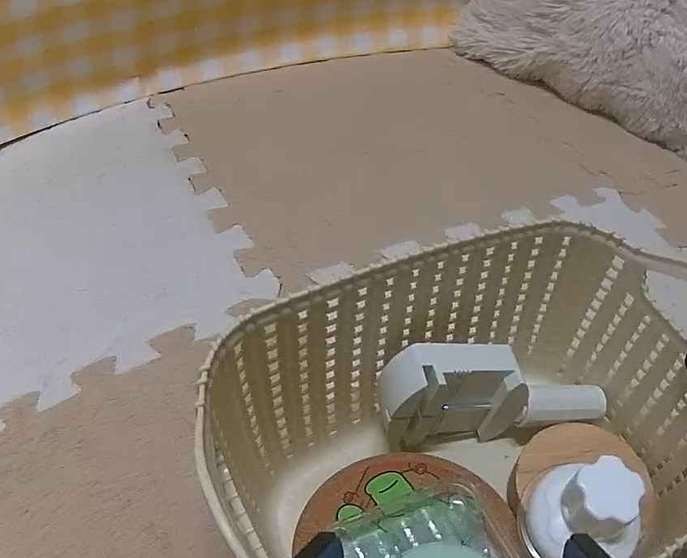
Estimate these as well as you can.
### How far is the point at [613, 378] from where the picture was taken?
10.5 in

### Report the depth value at the point at [150, 307].
13.2 in

### Estimate, in the real 3D scene, the distance from the point at [256, 208] to the point at [513, 163].
7.9 in

### If you stretched a string from the point at [358, 188] straight to the point at [603, 218], how long would it be?
7.0 in

